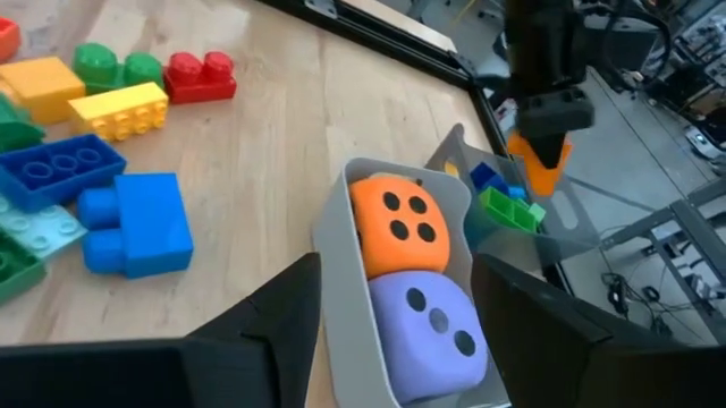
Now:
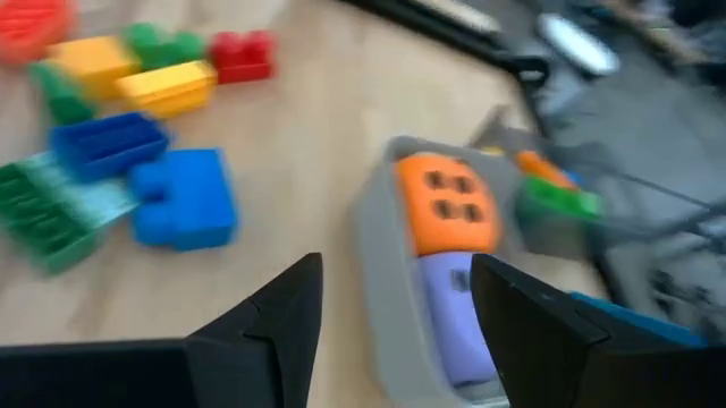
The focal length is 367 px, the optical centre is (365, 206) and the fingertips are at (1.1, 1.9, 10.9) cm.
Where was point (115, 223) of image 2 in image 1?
[62, 252]
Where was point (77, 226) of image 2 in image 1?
[21, 256]
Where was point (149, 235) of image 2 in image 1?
[99, 263]
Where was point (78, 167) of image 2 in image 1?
[23, 195]
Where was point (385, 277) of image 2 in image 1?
[343, 297]
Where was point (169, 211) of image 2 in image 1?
[122, 238]
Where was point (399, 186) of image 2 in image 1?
[357, 207]
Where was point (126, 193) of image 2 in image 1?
[74, 220]
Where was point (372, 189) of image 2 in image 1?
[332, 209]
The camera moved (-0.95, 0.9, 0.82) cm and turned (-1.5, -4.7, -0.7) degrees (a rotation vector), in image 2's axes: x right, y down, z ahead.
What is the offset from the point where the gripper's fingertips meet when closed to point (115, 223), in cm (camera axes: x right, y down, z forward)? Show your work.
Match in image 1: (62, 252)
Lens distortion: small
With the camera's turn undone = (62, 252) rotated by (1.5, 4.7, 0.7) degrees = (110, 236)
Shift in y = 236 − 223 = 13 px
Pixels from centre = 236 − 206 = 30 px
Depth = (focal length × move down − pixels from centre × move ahead) ÷ shift = (367 × 0.9 − 30 × 0.82) ÷ 13 = (330.3 − 24.6) ÷ 13 = 305.7 ÷ 13 = 23.5 cm
Right of the camera ≈ -16.2 cm
Down from the camera ≈ 1.1 cm
Offset = (right, down, depth) − fingertips = (-16.2, 1.1, 23.5) − (1.1, 1.9, 10.9) = (-17.3, -0.8, 12.6) cm
Would the fingertips close on that exact spot? no
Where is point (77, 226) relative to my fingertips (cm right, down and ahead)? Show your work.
Match in image 1: (21, 256)
Lens distortion: small, but the parallax is too slight for a reliable depth
Estimated depth ≈ 21.5 cm
Right of the camera ≈ -17.1 cm
Down from the camera ≈ 1.2 cm
Offset = (right, down, depth) − fingertips = (-17.1, 1.2, 21.5) − (1.1, 1.9, 10.9) = (-18.2, -0.7, 10.6) cm
Would the fingertips close on that exact spot? no
